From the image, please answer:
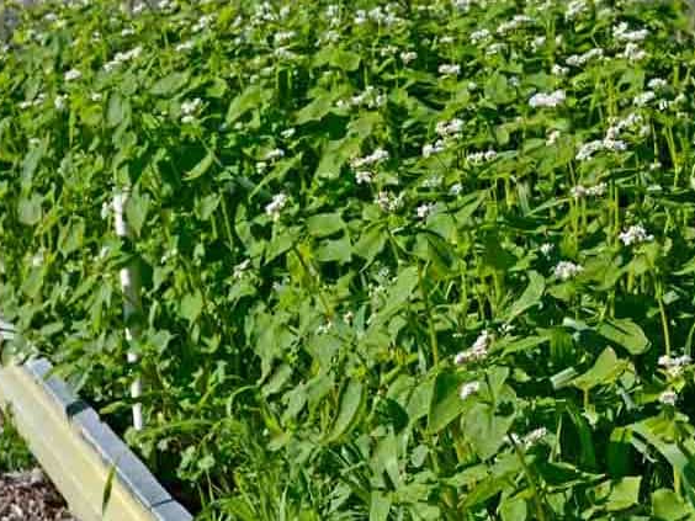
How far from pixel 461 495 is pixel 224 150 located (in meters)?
1.26

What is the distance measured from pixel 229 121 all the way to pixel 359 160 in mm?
758

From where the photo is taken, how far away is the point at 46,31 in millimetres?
4665

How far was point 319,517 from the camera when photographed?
8.46 ft

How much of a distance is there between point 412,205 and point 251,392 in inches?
28.0

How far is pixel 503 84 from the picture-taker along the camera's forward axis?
10.4 ft

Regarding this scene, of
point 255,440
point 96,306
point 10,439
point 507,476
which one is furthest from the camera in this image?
point 10,439

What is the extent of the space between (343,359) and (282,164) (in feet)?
2.18

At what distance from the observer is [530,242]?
252 centimetres

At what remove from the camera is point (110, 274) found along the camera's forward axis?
3.48 metres

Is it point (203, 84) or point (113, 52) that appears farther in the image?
point (113, 52)

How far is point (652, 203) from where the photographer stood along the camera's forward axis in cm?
250

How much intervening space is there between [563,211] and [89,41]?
169cm

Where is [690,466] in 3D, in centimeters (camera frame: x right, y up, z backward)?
(41, -25, -189)

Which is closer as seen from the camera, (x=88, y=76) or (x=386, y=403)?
(x=386, y=403)

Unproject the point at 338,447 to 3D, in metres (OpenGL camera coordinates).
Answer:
(-0.02, -0.31, -2.63)

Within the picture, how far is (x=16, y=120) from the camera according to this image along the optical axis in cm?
429

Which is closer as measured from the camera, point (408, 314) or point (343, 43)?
point (408, 314)

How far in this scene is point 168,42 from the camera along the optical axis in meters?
4.06

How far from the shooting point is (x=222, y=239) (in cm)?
334

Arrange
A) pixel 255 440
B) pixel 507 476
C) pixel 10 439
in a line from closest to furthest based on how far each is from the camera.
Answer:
1. pixel 507 476
2. pixel 255 440
3. pixel 10 439

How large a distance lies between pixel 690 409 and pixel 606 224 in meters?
0.42

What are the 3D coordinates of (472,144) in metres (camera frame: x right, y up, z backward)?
(0.24, 0.22, -3.03)
